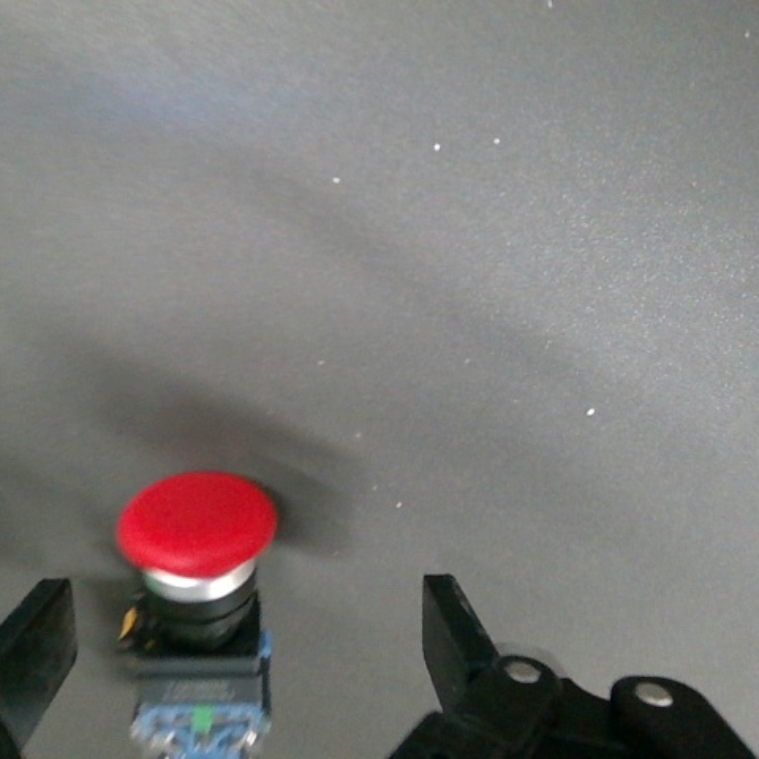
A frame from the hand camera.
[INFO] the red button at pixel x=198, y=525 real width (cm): 4.0
